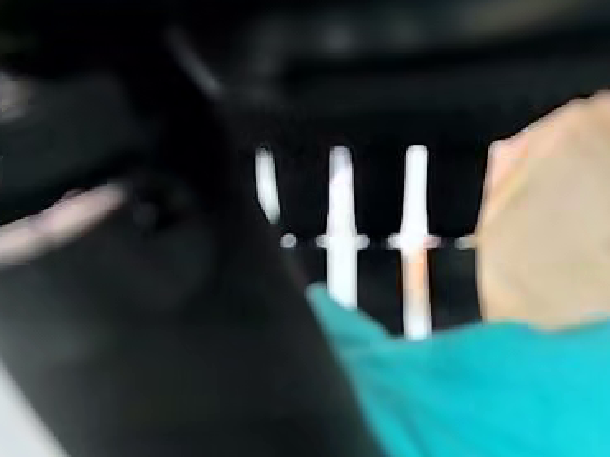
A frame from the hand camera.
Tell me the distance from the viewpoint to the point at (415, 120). Estimated at 7.1 centimeters.
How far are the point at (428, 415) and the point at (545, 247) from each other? 72.1 centimeters or so.
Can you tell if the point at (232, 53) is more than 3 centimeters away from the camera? yep
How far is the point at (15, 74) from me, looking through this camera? 6.3 centimeters or so.
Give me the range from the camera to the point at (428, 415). 7.5 centimeters, roughly.
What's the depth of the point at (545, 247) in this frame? The depth is 71.0 centimeters.
